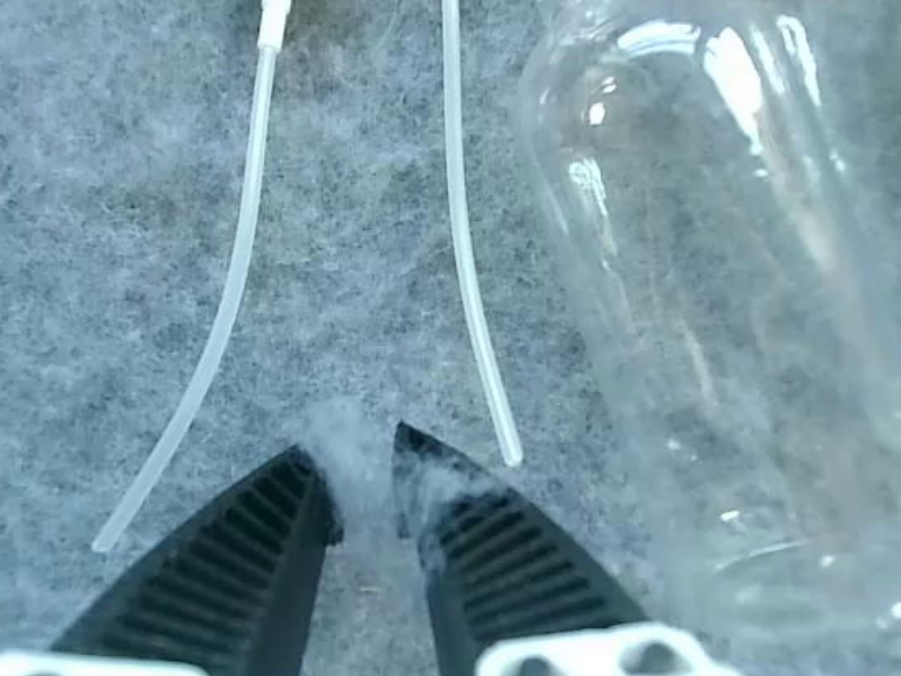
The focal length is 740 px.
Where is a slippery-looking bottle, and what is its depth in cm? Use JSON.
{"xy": [716, 269], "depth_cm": 13.3}
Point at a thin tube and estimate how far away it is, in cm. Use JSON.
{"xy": [202, 379], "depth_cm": 13.5}
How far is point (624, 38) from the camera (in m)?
0.137
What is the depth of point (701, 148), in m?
0.135
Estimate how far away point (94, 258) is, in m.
0.137
